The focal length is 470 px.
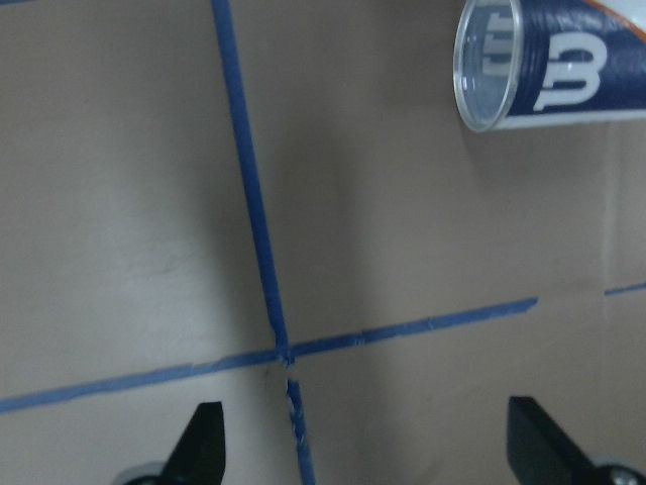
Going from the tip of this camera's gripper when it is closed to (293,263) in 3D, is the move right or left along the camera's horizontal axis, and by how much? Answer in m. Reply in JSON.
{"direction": "left", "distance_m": 0.034}

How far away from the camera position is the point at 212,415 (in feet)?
0.44

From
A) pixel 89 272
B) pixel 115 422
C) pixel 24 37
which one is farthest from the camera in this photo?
pixel 115 422

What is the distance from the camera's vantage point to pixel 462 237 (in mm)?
326

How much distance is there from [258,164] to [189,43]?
3.15 inches

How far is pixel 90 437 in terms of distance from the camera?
0.33 m

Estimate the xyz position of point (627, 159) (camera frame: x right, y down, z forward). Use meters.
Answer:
(0.211, -0.060, 0.326)

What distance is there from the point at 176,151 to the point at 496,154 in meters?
0.21

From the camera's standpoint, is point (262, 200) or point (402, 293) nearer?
point (262, 200)

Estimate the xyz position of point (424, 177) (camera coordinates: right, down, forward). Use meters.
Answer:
(0.066, -0.045, 0.312)

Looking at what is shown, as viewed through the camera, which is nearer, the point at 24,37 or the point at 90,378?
the point at 24,37

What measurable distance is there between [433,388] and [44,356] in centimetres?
27.3

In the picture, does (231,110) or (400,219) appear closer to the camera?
(231,110)

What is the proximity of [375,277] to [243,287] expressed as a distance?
91 millimetres

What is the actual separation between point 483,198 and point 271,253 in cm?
15.0

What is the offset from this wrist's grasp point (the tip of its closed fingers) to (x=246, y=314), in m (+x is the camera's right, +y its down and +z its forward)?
(-0.066, -0.009, 0.160)

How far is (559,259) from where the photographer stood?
0.34m

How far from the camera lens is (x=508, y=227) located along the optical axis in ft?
1.08

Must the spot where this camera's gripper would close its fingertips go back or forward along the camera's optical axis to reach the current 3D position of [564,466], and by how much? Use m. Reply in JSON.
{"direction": "back", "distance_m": 0.050}

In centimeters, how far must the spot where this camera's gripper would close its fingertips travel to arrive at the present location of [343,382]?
18.7

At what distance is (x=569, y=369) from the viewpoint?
0.36 m

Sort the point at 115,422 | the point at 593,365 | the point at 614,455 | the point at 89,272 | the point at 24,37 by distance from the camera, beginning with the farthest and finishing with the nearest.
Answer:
the point at 614,455, the point at 593,365, the point at 115,422, the point at 89,272, the point at 24,37

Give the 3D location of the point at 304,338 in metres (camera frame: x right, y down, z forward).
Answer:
(-0.015, 0.067, 0.330)

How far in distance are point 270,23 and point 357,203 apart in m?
0.12

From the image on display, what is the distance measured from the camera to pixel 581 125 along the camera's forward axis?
0.32 meters

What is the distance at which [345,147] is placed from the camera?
30.1 centimetres

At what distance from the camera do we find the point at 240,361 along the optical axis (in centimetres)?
32.8
